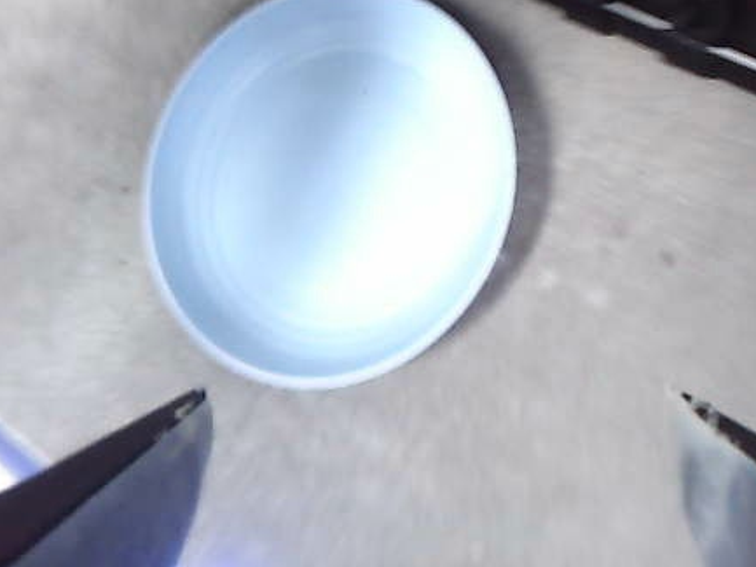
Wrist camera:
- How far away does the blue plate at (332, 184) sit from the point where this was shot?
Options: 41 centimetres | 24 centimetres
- 41 centimetres
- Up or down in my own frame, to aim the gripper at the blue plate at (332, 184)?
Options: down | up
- down
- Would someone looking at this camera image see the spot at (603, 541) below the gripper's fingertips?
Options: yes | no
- yes
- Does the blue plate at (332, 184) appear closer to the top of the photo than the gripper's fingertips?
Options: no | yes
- yes
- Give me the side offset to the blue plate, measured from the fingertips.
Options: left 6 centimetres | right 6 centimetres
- left 6 centimetres
